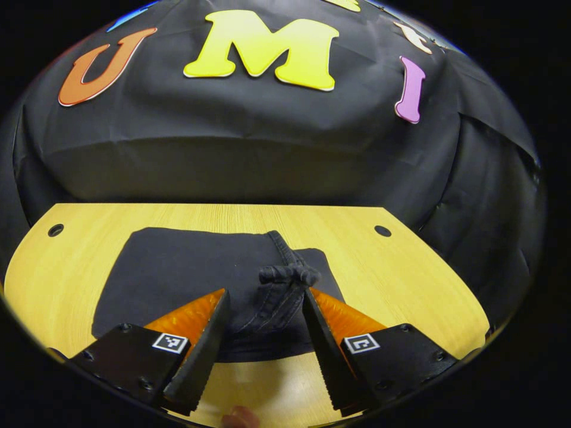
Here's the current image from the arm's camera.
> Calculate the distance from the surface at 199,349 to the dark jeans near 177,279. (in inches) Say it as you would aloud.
seven inches
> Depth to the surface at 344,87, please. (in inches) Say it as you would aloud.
fifteen inches
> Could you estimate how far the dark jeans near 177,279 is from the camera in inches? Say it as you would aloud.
eight inches
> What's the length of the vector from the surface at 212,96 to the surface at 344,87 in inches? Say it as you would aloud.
thirteen inches
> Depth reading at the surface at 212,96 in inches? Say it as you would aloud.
thirteen inches
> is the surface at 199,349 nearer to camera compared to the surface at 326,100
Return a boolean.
true
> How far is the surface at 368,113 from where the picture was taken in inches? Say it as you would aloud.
seventeen inches
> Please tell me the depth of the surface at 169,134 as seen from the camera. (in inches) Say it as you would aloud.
thirteen inches
